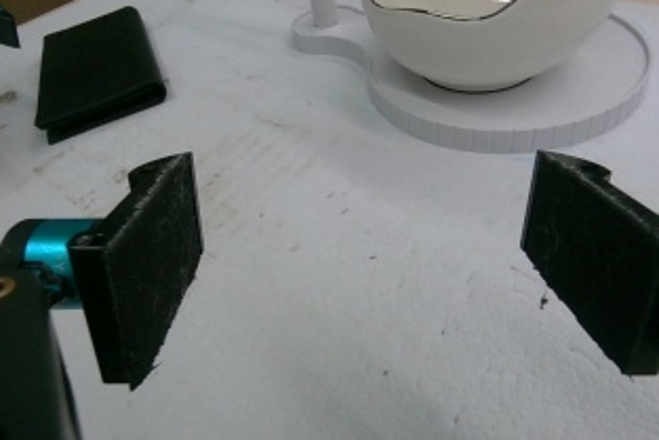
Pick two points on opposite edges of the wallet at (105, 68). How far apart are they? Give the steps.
Real size ≈ 9.3 cm
Edge pixels: (39, 93), (151, 51)
Size in pixels = √((151 - 39)² + (93 - 51)²) = 120 px
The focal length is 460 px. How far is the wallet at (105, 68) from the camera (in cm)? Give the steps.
Depth = focal length × real size / size in pixels = 460 × 9.3 / 120 = 35.6 cm
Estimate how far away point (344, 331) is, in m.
0.185
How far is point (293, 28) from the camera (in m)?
0.370
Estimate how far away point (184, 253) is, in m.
0.100
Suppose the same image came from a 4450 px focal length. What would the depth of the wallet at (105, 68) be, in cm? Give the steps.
Depth = focal length × real size / size in pixels = 4450 × 9.3 / 120 = 344.9 cm
